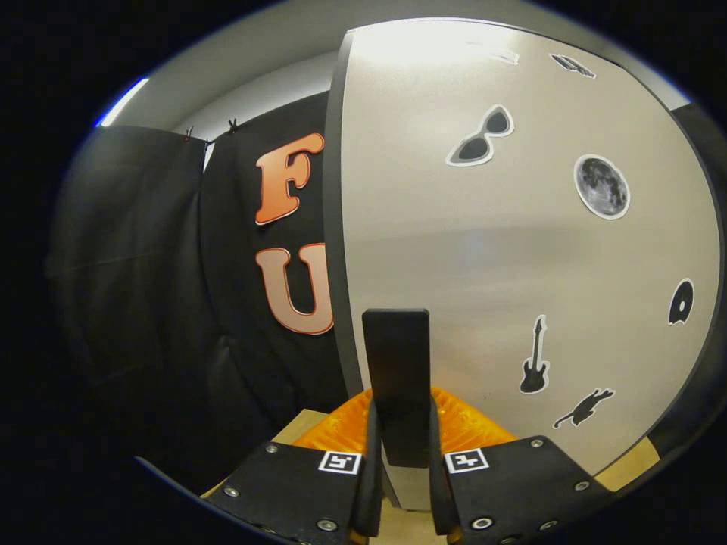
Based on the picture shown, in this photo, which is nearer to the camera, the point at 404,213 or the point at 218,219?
the point at 404,213

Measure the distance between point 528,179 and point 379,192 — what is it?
0.306ft

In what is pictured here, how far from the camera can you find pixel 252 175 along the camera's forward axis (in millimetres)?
475

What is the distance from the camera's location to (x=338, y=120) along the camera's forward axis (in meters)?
0.148

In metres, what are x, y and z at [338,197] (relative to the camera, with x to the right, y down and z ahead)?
(-0.017, -0.056, 0.152)

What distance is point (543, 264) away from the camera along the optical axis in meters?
0.113

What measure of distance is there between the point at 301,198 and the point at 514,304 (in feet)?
1.504

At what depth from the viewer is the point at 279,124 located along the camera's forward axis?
48.2cm

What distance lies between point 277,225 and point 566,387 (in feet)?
1.764

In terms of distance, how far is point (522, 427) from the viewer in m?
0.119

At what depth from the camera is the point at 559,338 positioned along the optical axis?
0.111 m

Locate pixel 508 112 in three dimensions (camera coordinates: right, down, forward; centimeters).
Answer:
(9.1, -12.6, 10.8)

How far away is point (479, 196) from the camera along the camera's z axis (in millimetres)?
123

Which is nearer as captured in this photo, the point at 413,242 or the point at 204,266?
the point at 413,242

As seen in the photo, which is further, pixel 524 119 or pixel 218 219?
pixel 218 219

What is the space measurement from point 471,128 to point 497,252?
3.69 inches

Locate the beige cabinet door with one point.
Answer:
(519, 250)

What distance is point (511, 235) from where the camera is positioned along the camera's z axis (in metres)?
0.118
